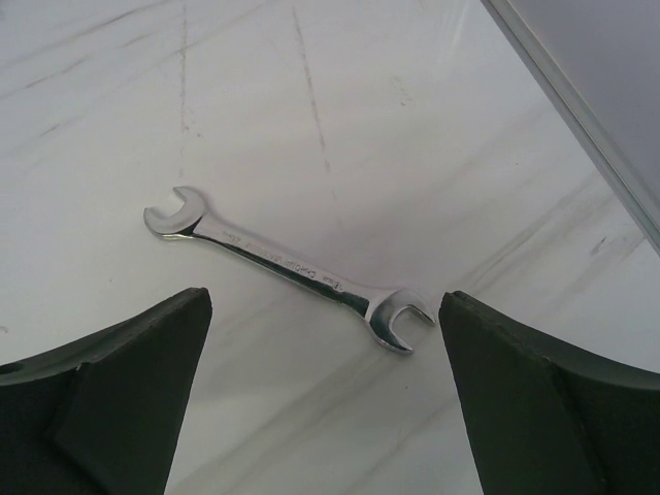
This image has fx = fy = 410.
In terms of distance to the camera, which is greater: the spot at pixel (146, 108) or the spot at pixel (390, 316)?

the spot at pixel (146, 108)

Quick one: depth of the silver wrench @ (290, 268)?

221 mm

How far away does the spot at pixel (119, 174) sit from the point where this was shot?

251 mm

